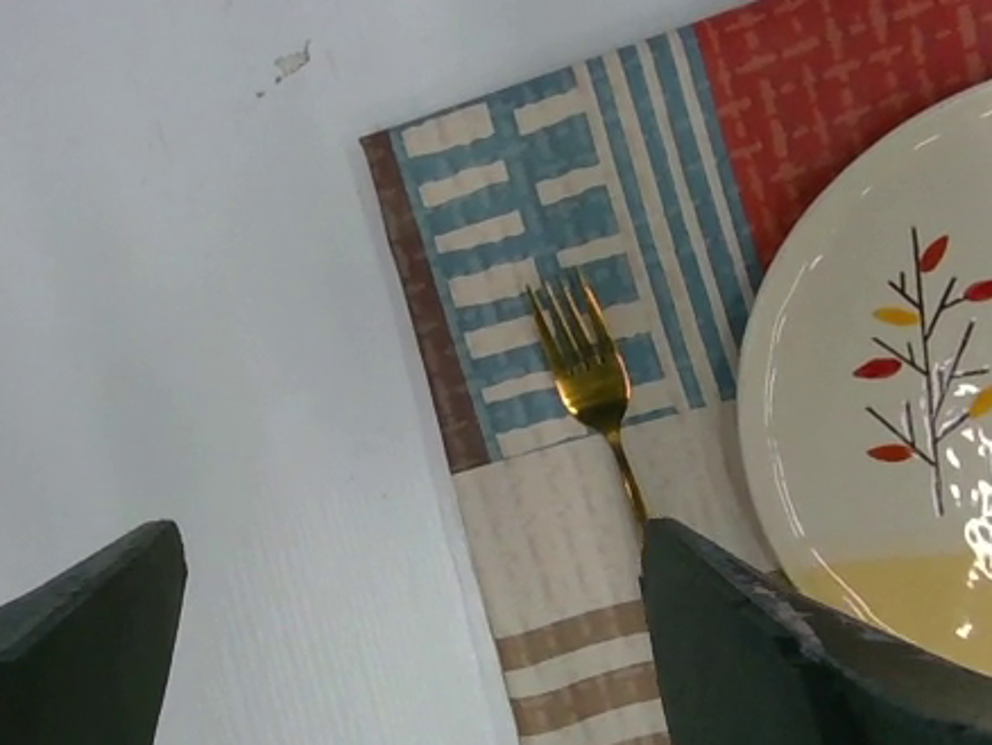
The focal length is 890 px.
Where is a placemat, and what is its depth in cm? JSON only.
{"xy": [657, 166], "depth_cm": 30.6}
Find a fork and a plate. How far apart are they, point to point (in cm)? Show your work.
Fork: pixel (585, 363), depth ≈ 31.7 cm
Plate: pixel (938, 352), depth ≈ 28.3 cm
Gap in the image plane ≈ 10.9 cm
Depth gap = 31.7 - 28.3 = 3.4 cm
Distance = √(gap in the image plane² + depth gap²) = √(10.9² + 3.4²) = 11.4 cm
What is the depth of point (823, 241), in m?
0.288
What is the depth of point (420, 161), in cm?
32.0
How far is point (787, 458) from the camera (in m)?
0.296
